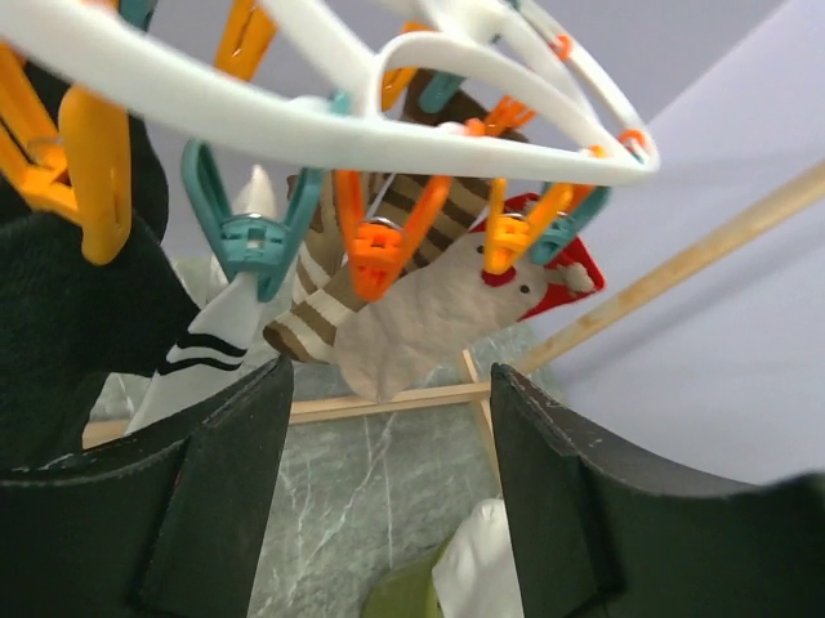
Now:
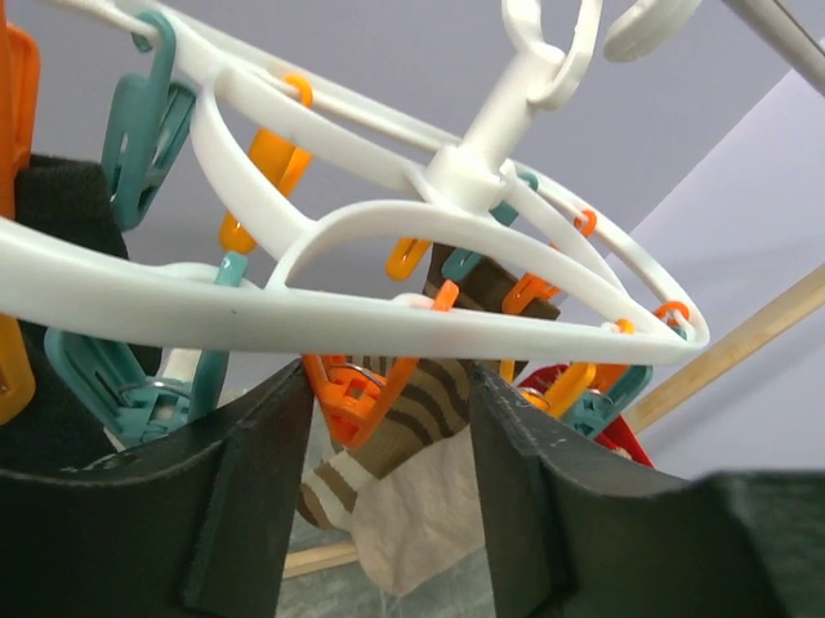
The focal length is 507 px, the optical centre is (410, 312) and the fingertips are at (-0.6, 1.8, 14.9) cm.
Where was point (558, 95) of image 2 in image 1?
out of view
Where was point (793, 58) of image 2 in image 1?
out of view
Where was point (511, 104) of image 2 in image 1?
out of view
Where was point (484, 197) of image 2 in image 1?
[487, 25]
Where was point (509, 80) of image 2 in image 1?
out of view
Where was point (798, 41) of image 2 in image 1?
out of view
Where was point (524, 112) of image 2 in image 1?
out of view
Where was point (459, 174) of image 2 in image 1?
[469, 2]
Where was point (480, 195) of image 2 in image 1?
[484, 22]
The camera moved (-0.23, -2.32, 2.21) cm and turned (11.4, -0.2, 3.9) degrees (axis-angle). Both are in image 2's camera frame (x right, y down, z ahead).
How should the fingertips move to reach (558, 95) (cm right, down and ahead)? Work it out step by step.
Same point in image 1: out of view, so can't triangulate
Estimated depth ≈ 13.9 cm
Right of the camera = (x - centre x) · depth / focal length = (558 - 410) · 13.9 / 507 = 4.1 cm
Down from the camera = (y - centre y) · depth / focal length = (95 - 312) · 13.9 / 507 = -5.9 cm
Offset = (right, down, depth) - fingertips = (4.1, -5.9, 13.9) - (-0.6, 1.8, 14.9) = (4.7, -7.7, -1.0) cm
Would closing now pinch that exact spot? no
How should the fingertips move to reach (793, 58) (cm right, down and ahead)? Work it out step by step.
Same point in image 1: out of view, so can't triangulate
Estimated depth ≈ 19.1 cm
Right of the camera ≈ 14.6 cm
Down from the camera ≈ -9.7 cm
Offset = (right, down, depth) - fingertips = (14.6, -9.7, 19.1) - (-0.6, 1.8, 14.9) = (15.2, -11.5, 4.2) cm
Would closing now pinch that exact spot? no
